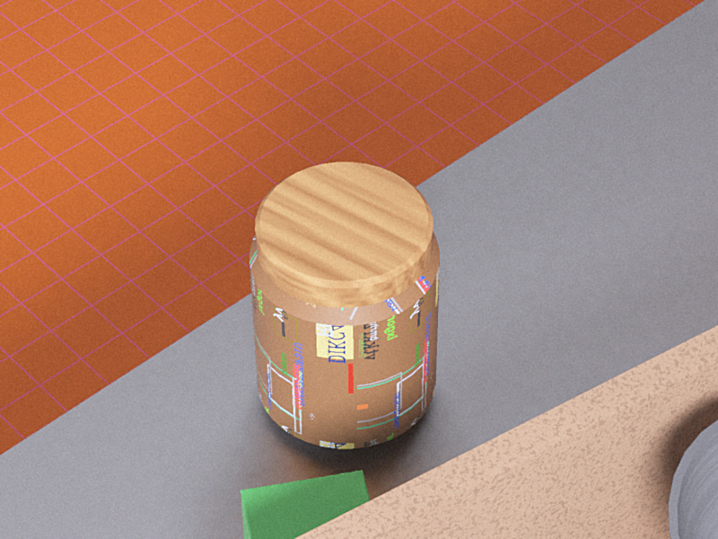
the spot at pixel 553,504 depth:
73.1cm
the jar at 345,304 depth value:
79.1cm
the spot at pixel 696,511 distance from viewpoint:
69.6cm
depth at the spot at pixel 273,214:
80.9cm
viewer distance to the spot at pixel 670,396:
72.8cm
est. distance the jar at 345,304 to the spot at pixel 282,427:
8.8cm
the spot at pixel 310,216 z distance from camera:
80.8cm
